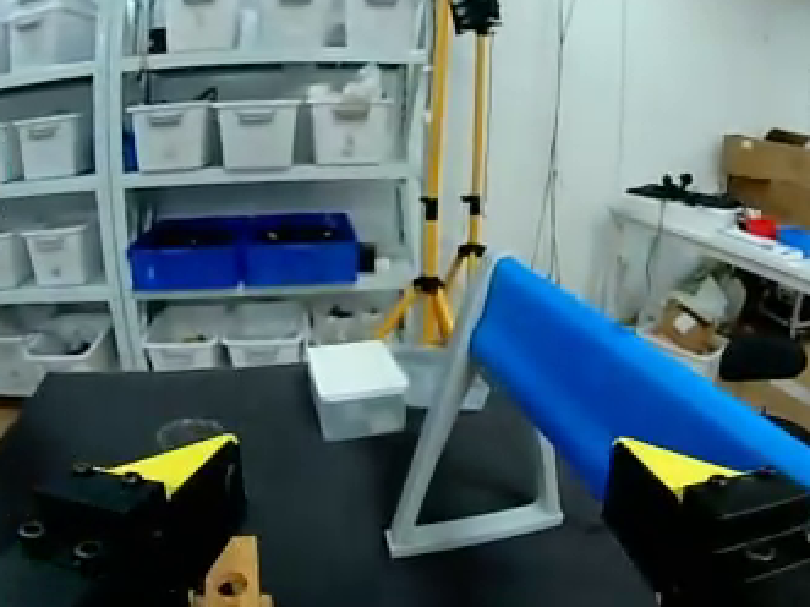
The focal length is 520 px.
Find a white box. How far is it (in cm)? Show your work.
Location: (365, 383)
Opposite edges: (314, 395), (408, 380)
Span in the image = sqrt((408 - 314)^2 + (395 - 380)^2) = 95 px
True span: about 11.0 cm
Depth = focal length * true span / span in the image = 520 * 11.0 / 95 = 60.2 cm
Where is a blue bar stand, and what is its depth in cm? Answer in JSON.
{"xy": [639, 387], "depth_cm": 19.6}
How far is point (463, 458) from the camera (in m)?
0.543
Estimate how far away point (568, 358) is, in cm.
24.8
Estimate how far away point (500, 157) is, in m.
2.509
